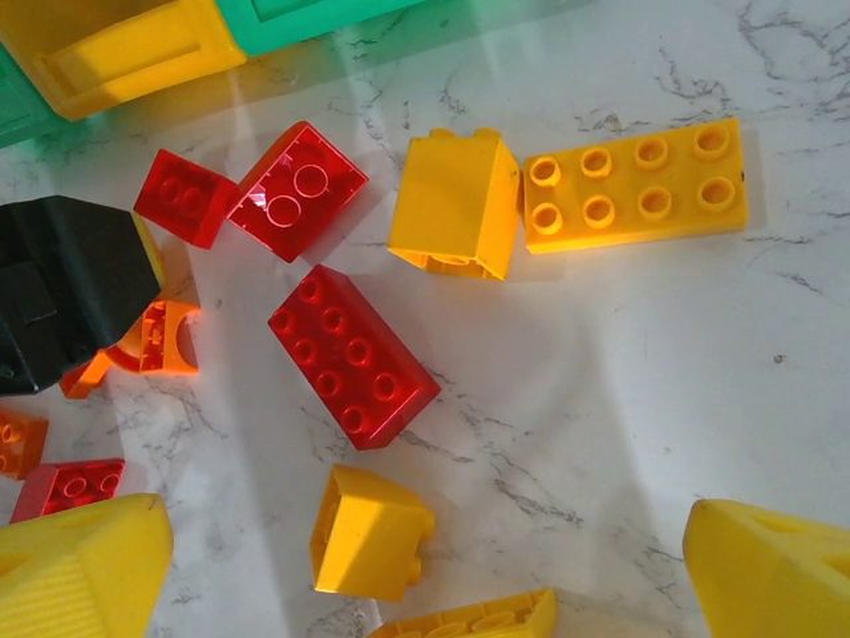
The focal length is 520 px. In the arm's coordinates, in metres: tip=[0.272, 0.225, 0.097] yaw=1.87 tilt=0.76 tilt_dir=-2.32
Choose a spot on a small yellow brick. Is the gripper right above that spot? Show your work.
Small yellow brick: pixel (372, 532)
Going straight down, the gripper lands at: (541, 485)
Error right in the image: about -0.048 m
Error up in the image: about -0.014 m
Image right, in the arm's axes = (cos(yaw), sin(yaw)) = (cos(1.87), sin(1.87)) = (-0.295, 0.956)
Image up, in the arm's axes = (-sin(yaw), cos(yaw)) = (-0.956, -0.295)
Move = error right * image right + error up * image up = -0.048 * (-0.295, 0.956) + (-0.014) * (-0.956, -0.295) = (0.028, -0.042) m
Goal = tip + move = (0.272, 0.225) + (0.028, -0.042) = (0.300, 0.183) m
Length of the move = sqrt(0.028^2 + (-0.042)^2) = 0.050 m
Lined up (within 0.02 m)? 0.050 >= 0.02, so no
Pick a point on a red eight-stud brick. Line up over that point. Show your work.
Red eight-stud brick: pixel (352, 355)
Going straight down, the gripper lands at: (541, 485)
Error right in the image: about -0.057 m
Error up in the image: about 0.043 m
Image right, in the arm's axes = (cos(yaw), sin(yaw)) = (cos(1.87), sin(1.87)) = (-0.295, 0.956)
Image up, in the arm's axes = (-sin(yaw), cos(yaw)) = (-0.956, -0.295)
Move = error right * image right + error up * image up = -0.057 * (-0.295, 0.956) + 0.043 * (-0.956, -0.295) = (-0.024, -0.067) m
Goal = tip + move = (0.272, 0.225) + (-0.024, -0.067) = (0.248, 0.158) m
Length of the move = sqrt((-0.024)^2 + (-0.067)^2) = 0.071 m
Lined up to begin with (within 0.02 m)? 0.071 >= 0.02, so no
